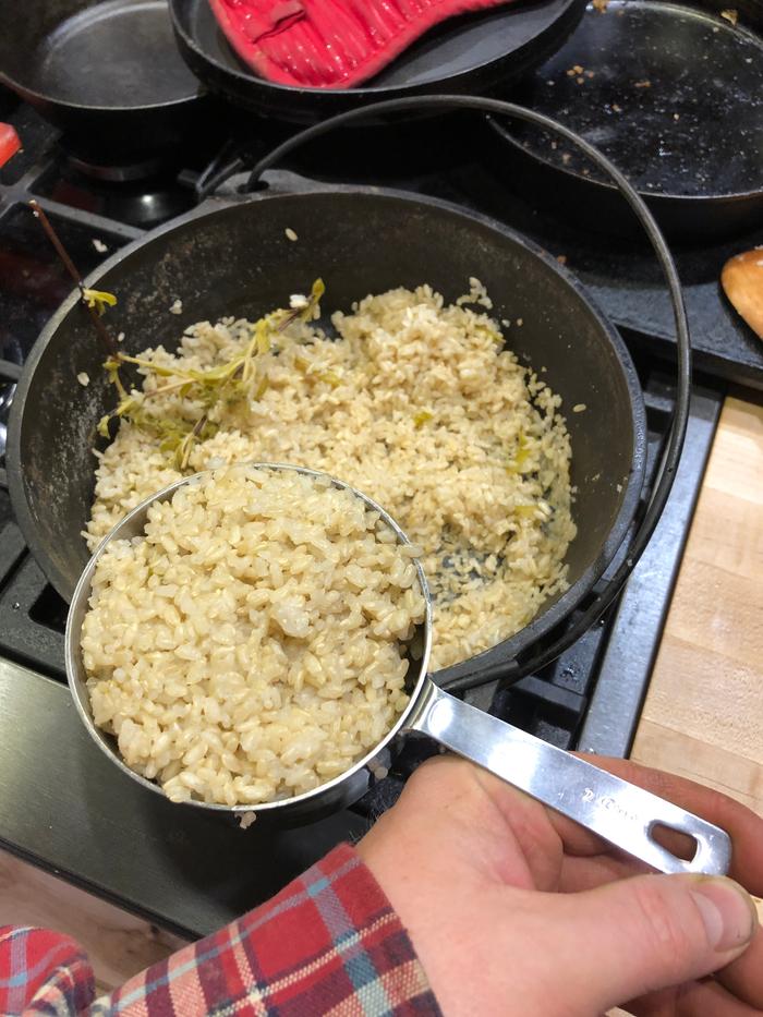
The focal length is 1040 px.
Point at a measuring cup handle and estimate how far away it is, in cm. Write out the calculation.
Position in the image: (571, 785)
Endpoints: (419, 706), (726, 866)
Span in the image = √((726 - 419)² + (866 - 706)²) = 346 px
True span ≈ 8.7 cm
Depth = focal length · true span / span in the image = 1040 · 8.7 / 346 = 26.2 cm
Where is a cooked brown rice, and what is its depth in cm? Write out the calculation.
Position in the image: (392, 447)
Endpoints: (147, 355), (569, 509)
Span in the image = √((569 - 147)² + (509 - 355)²) = 449 px
True span ≈ 16.6 cm
Depth = focal length · true span / span in the image = 1040 · 16.6 / 449 = 38.4 cm
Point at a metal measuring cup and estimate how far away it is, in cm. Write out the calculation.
Position in the image: (441, 725)
Endpoints: (76, 600), (730, 850)
Span in the image = √((730 - 76)² + (850 - 600)²) = 700 px
True span ≈ 17.8 cm
Depth = focal length · true span / span in the image = 1040 · 17.8 / 700 = 26.4 cm
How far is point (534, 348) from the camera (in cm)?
39.0
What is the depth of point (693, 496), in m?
0.393
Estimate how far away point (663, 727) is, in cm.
35.1
